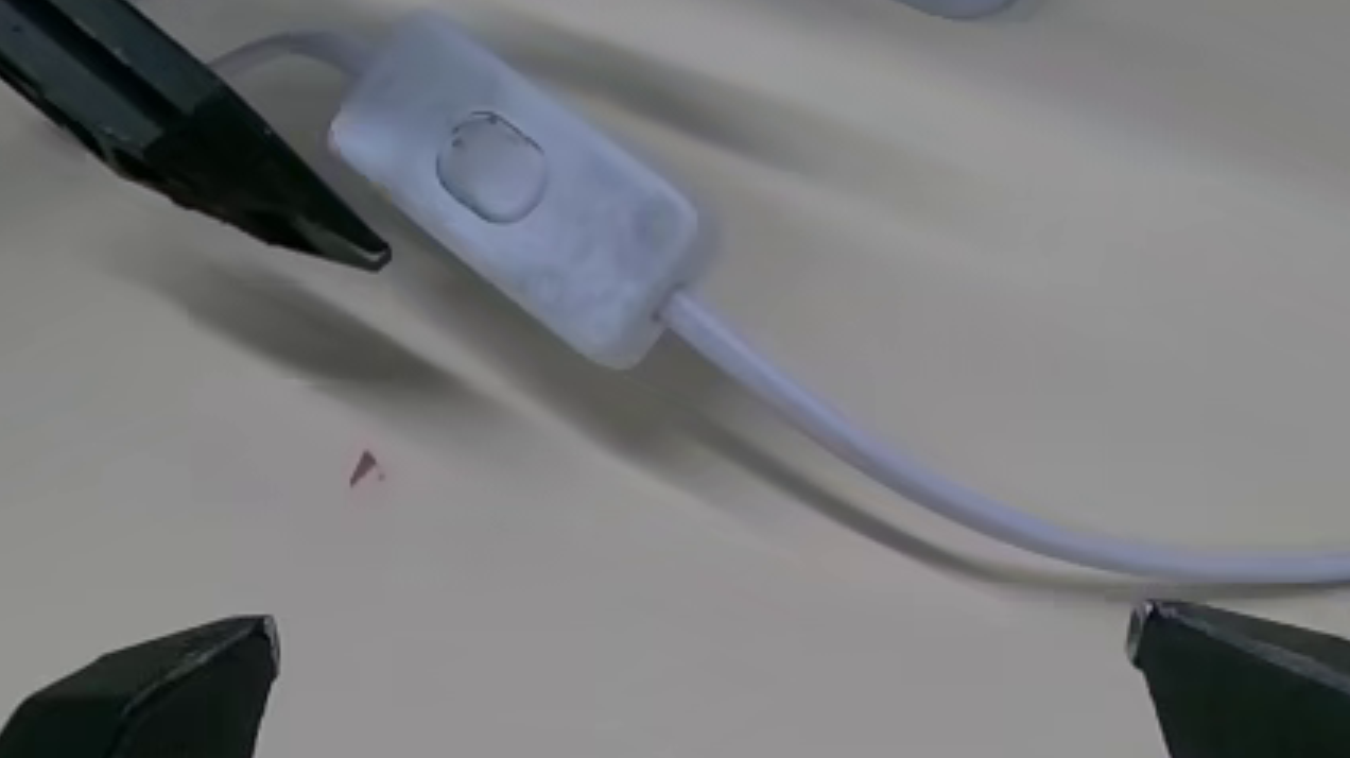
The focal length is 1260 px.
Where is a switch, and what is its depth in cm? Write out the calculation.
Location: (526, 189)
Endpoints: (465, 202), (523, 134)
Span in the image = √((523 - 465)² + (202 - 134)²) = 89 px
Real span ≈ 1.2 cm
Distance from the camera = focal length · real span / span in the image = 1260 · 1.2 / 89 = 17.0 cm
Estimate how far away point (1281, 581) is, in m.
0.169
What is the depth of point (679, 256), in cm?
16.9
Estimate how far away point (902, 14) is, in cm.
27.0
